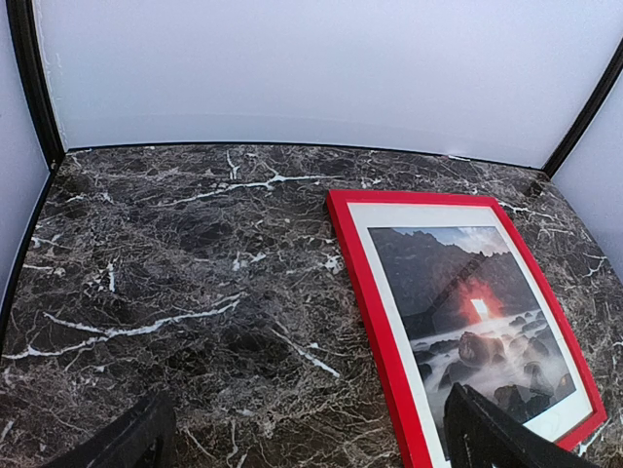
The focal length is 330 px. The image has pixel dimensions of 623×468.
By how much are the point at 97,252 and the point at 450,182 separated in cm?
58.5

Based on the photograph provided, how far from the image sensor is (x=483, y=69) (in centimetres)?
52.5

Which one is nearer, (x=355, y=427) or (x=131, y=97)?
(x=355, y=427)

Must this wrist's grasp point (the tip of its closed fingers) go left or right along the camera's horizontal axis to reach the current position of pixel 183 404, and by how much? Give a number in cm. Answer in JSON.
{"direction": "left", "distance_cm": 11.3}

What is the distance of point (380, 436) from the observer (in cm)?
28.1

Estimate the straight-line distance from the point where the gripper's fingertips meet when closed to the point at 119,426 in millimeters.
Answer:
56

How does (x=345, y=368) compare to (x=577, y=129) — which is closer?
(x=345, y=368)

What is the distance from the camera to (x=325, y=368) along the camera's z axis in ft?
1.052

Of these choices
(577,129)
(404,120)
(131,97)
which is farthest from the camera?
(577,129)

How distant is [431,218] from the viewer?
1.588 feet

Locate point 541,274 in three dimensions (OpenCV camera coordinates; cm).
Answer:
(39.1, 6.4, 44.9)

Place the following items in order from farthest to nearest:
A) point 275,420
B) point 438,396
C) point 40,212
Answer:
point 40,212, point 438,396, point 275,420

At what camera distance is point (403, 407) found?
0.291 m

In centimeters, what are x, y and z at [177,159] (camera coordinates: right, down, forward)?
(-19.2, -11.6, 48.0)

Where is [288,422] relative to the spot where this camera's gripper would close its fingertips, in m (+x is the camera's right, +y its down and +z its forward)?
(-0.016, 0.120, 0.185)

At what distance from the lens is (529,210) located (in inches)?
23.43

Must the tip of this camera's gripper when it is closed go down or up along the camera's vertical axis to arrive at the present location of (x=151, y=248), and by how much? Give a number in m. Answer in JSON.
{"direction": "up", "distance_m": 0.039}

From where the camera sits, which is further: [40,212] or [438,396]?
[40,212]

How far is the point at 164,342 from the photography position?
11.98 inches

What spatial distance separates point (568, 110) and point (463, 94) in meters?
0.380

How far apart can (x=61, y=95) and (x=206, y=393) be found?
0.492 metres

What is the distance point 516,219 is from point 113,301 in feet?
2.208

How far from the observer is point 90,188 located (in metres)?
0.411

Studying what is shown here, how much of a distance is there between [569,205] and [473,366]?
635mm

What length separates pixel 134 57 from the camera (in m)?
0.402

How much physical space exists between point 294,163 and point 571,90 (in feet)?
2.361

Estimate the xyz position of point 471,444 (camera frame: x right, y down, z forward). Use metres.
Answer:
(0.048, 0.060, 0.074)
